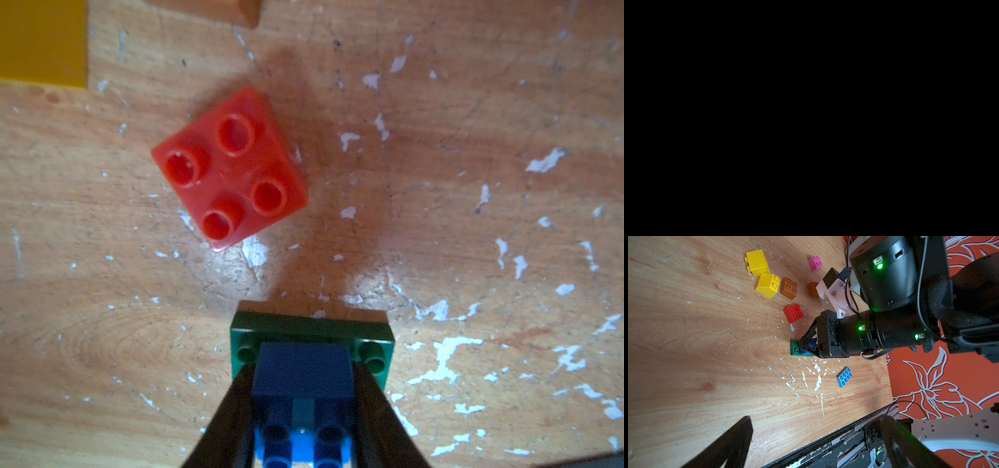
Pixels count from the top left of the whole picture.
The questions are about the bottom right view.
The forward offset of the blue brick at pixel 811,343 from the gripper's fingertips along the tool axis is seventeen centimetres.
